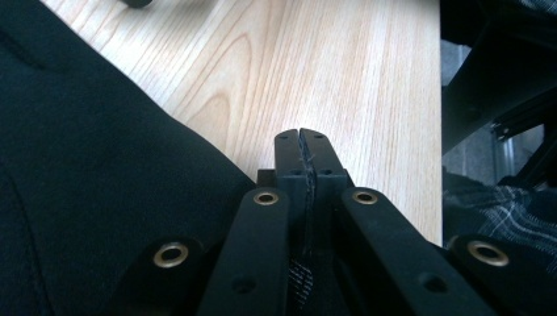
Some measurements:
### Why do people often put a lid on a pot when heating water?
A lid traps heat, so the water boils sooner and less energy is wasted.

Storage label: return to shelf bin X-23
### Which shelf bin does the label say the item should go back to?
Bin X-23

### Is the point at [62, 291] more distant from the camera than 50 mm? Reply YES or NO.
YES.

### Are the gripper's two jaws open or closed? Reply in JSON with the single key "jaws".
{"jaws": "closed"}

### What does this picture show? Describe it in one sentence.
A black two-jawed gripper points toward a light wood-grain surface, with dark fabric on the left and some plaid fabric on the right.

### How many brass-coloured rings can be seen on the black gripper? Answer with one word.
Four

